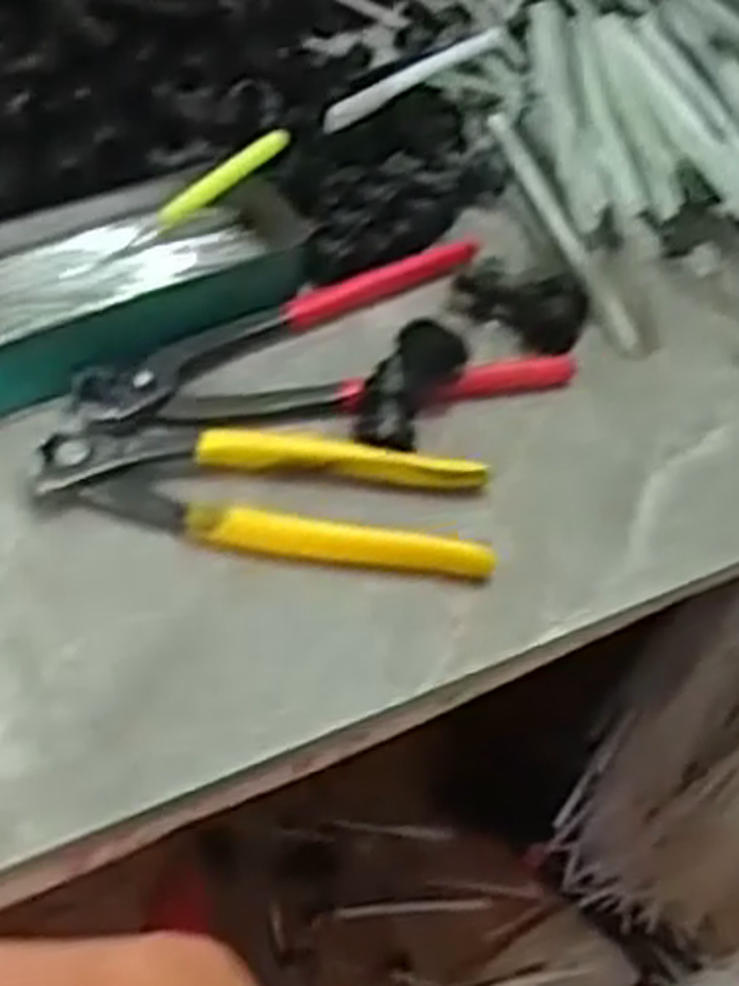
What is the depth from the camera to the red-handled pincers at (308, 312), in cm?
50.2
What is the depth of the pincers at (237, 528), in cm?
45.3
